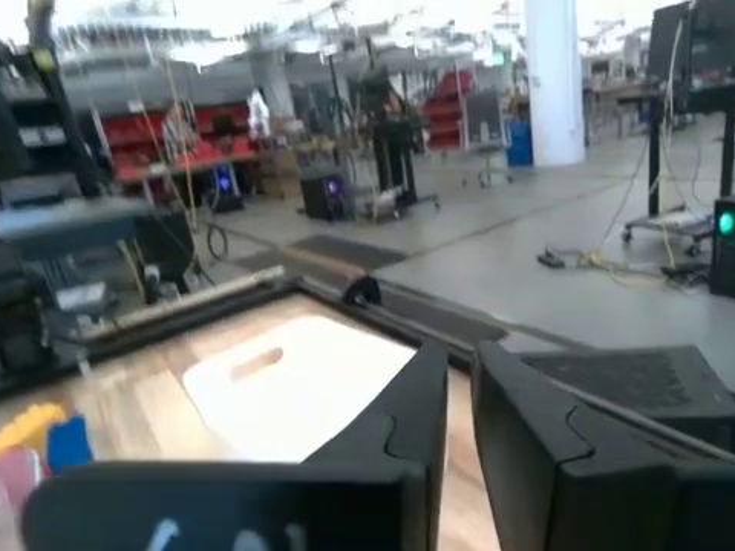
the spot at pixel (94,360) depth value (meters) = 0.68
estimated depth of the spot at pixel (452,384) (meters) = 0.50
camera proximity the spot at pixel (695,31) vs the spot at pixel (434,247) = spot at pixel (695,31)
